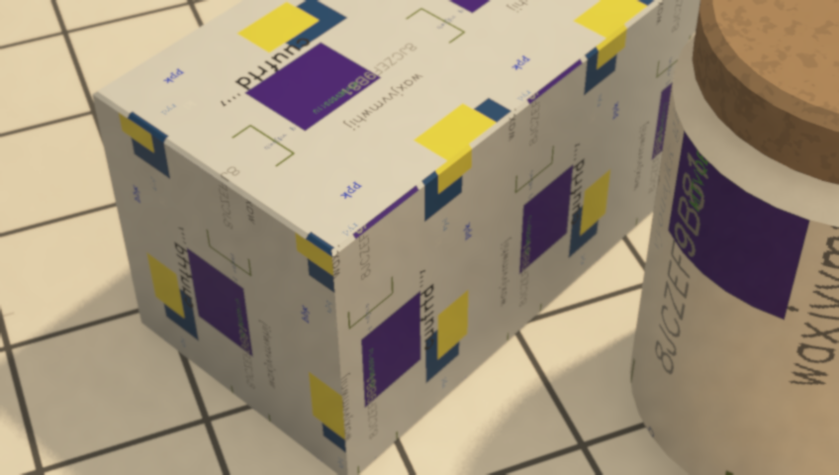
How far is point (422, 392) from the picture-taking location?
0.33 metres

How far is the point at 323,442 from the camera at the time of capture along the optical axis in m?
0.32

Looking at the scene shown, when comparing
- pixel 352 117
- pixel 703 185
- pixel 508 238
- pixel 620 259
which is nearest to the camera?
pixel 703 185

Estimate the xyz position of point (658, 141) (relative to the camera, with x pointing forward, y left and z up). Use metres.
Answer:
(0.361, -0.058, 0.023)

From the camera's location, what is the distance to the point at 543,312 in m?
0.36

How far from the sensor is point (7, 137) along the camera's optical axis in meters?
0.40

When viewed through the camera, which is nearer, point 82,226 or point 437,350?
point 437,350

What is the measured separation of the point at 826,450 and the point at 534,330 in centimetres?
8.2

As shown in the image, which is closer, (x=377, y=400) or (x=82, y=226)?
(x=377, y=400)

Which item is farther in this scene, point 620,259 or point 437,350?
point 620,259

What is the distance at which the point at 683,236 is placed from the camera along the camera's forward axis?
0.923 ft

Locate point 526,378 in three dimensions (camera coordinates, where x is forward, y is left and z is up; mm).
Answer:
(344, -25, -33)

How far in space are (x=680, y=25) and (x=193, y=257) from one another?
0.12 metres

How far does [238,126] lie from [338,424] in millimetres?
65

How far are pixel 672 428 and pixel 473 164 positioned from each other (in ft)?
0.24

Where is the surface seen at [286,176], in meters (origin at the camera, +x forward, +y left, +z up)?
(0.286, 0.026, 0.012)

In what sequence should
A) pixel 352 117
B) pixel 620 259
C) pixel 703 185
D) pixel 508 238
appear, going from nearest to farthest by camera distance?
pixel 703 185 < pixel 352 117 < pixel 508 238 < pixel 620 259

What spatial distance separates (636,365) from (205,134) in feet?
0.35

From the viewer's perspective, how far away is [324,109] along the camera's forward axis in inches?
11.79

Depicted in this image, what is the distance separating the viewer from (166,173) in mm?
301

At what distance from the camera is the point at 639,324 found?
0.32 meters

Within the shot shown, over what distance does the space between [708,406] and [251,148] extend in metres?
0.10

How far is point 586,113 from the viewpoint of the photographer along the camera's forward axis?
0.32 m
